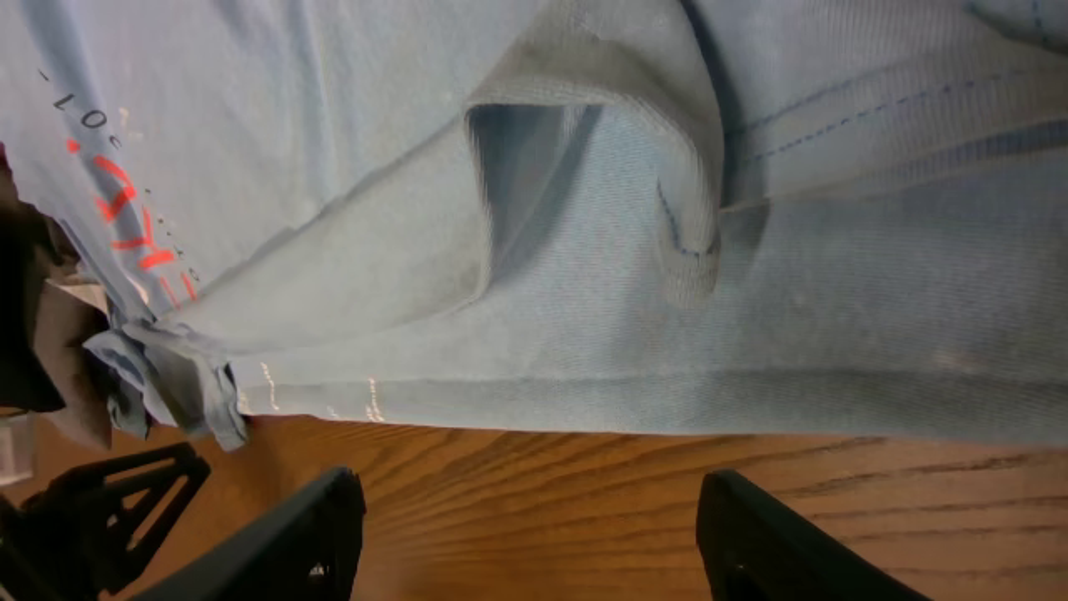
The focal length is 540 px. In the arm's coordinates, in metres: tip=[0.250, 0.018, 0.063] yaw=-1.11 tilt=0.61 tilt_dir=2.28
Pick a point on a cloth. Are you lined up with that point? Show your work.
Cloth: at (294, 164)
Where the gripper would land if it went straight down: (681, 308)
Offset right in the image ≈ -0.173 m
Offset up in the image ≈ 0.005 m
Image right, in the arm's axes = (cos(yaw), sin(yaw)) = (cos(-1.11), sin(-1.11)) = (0.445, -0.896)
Image up, in the arm's axes = (-sin(yaw), cos(yaw)) = (0.896, 0.445)
Move = offset right × image right + offset up × image up = -0.173 × (0.445, -0.896) + 0.005 × (0.896, 0.445) = (-0.073, 0.157) m
New position = tip + move = (0.250, 0.018) + (-0.073, 0.157) = (0.177, 0.175) m
Length of the move = √((-0.073)² + 0.157²) = 0.173 m
Lined up (within 0.02 m)? 0.173 ≥ 0.02, so no
